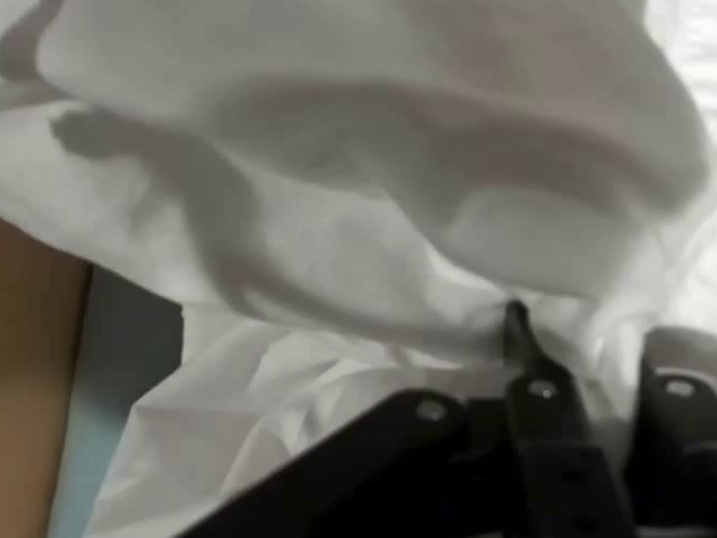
What's farther from the viewpoint: point 623,283 or point 129,383?
A) point 129,383
B) point 623,283
A
How far does the camera sit from point 485,359?
A) 3.3 centimeters
B) 7.2 centimeters
C) 15.4 centimeters
C
What distance is point 631,188 from the camera at?
A) 8.8 centimeters
B) 22.6 centimeters
C) 5.5 centimeters
D) 14.1 centimeters
D
Which is the more distant of point 534,487 and point 621,263?
A) point 621,263
B) point 534,487
A
Please tell me the depth of point 508,372 as seen from the camera.
A) 14.6 centimeters
B) 29.0 centimeters
A
